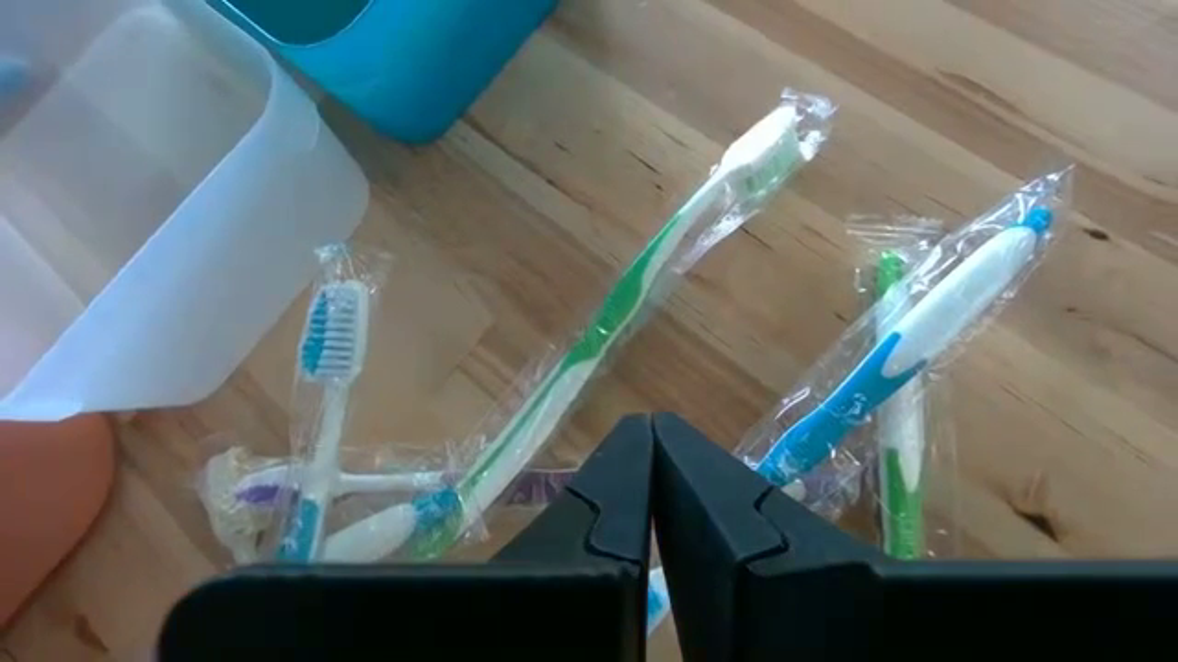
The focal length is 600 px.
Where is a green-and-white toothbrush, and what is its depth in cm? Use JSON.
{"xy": [775, 148], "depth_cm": 19.4}
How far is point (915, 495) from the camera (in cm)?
17.0
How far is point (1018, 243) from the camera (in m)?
0.171
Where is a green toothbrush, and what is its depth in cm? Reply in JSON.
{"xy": [902, 414], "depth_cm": 17.4}
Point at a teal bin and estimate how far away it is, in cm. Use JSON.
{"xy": [402, 56], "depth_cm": 18.0}
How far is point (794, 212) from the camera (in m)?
0.198
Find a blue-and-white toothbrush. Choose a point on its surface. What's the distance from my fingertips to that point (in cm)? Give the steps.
Where the fingertips would meet: pixel (658, 432), depth ≈ 10.9 cm
Blue-and-white toothbrush: pixel (923, 333), depth ≈ 16.7 cm
Forward = object depth - fingertip depth = 16.7 - 10.9 = 5.8 cm
Right of the fingertips ≈ 8.0 cm
Down from the fingertips ≈ -1.8 cm
Straight-line distance = √(forward² + right² + down²) = √(5.8² + 8.0² + (-1.8)²) = 10.0 cm
